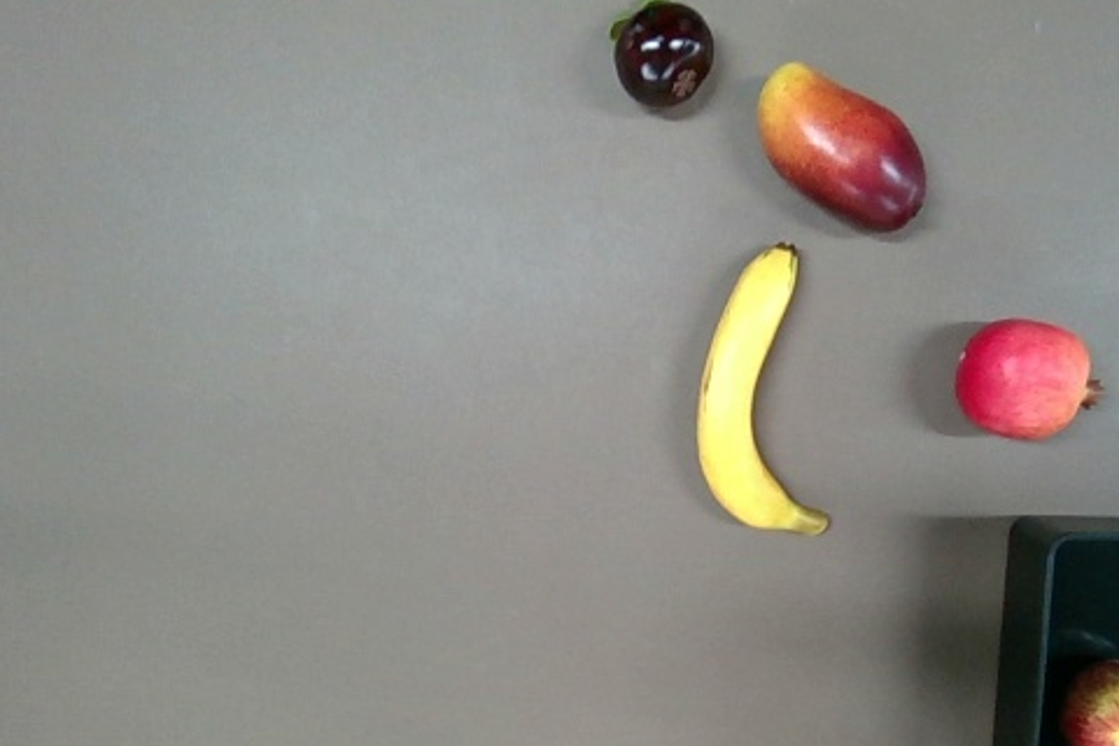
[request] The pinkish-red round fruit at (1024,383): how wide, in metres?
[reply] 0.091 m
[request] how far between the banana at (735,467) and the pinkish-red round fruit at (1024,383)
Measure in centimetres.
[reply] 18.3 cm
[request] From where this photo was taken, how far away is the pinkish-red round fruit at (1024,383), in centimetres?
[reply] 53.6 cm
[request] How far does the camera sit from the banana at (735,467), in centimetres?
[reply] 59.0 cm
